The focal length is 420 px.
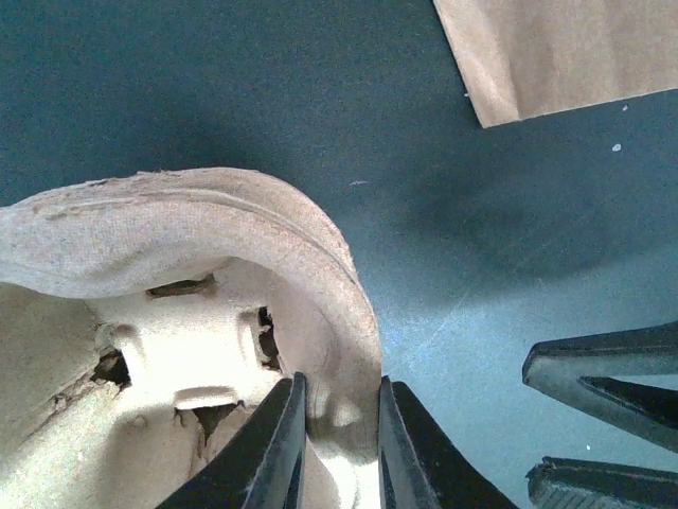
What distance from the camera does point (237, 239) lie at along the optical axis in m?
0.079

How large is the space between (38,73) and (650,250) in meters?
0.275

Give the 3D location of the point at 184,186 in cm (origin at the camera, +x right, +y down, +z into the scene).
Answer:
(-3.3, -1.5, 8.9)

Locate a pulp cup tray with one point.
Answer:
(213, 276)

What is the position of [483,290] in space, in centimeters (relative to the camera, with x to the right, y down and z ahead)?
(6.7, 1.5, 19.5)

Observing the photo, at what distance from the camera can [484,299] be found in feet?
0.643

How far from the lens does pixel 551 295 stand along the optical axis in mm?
203

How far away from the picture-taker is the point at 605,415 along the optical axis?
0.136 meters

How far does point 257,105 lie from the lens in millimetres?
157

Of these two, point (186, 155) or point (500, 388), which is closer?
point (186, 155)

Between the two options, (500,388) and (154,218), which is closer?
(154,218)

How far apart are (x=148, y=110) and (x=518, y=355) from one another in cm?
19.7

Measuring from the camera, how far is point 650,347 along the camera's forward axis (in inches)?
4.57

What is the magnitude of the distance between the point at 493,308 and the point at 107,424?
164mm

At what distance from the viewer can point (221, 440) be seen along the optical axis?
0.488 feet

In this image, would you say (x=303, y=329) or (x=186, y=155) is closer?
(x=303, y=329)

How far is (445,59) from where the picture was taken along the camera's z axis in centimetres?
16.5

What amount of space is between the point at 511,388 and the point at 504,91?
0.471 ft
